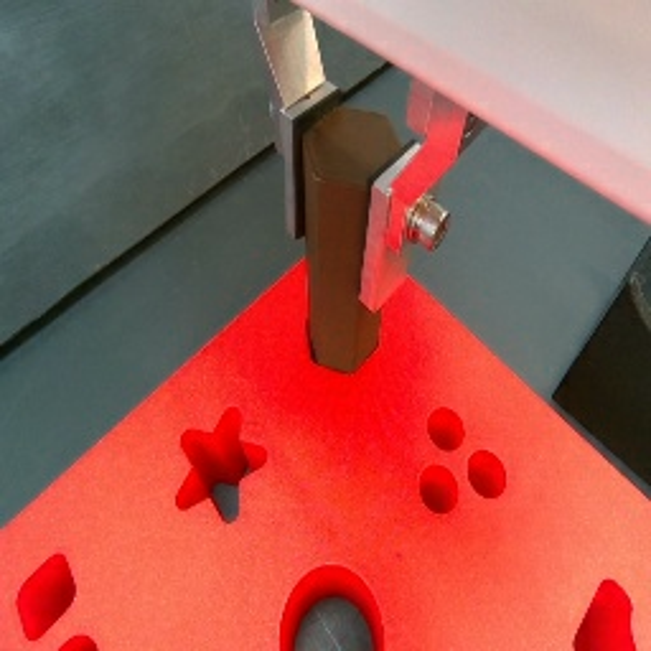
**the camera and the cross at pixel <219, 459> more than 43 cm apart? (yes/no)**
No.

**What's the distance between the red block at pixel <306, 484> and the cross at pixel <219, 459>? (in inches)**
Looks like 2 in.

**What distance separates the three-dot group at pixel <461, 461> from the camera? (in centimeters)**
Looks like 16 cm.

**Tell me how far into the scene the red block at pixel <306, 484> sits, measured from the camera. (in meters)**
Estimated at 0.16 m.

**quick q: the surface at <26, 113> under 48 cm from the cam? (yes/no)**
Yes.

